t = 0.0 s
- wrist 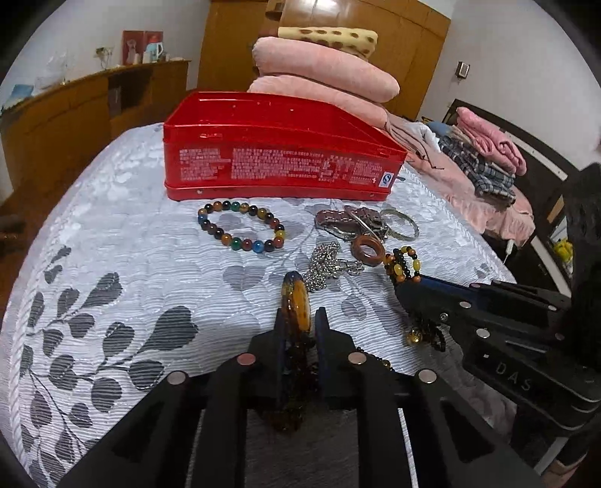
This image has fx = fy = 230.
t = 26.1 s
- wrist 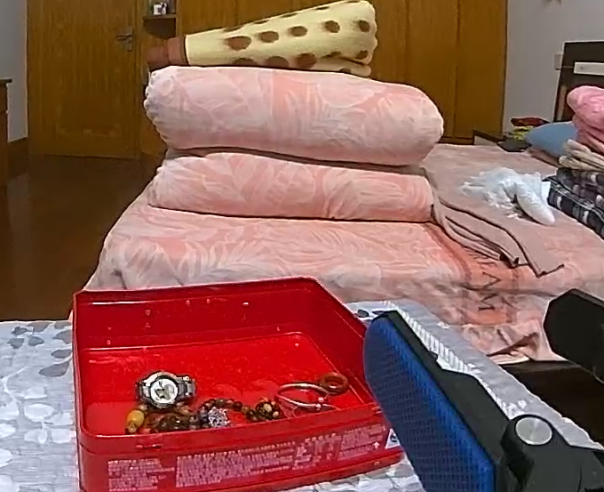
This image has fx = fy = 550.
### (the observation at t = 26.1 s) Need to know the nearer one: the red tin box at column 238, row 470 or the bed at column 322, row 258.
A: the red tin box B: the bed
A

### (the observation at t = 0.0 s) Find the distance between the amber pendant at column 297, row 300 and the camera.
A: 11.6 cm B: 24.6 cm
A

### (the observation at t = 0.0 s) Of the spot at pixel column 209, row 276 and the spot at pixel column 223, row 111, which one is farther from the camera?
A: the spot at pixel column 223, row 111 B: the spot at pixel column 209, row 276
A

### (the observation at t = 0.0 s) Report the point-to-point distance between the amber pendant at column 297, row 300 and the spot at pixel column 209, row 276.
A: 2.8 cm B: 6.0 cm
B

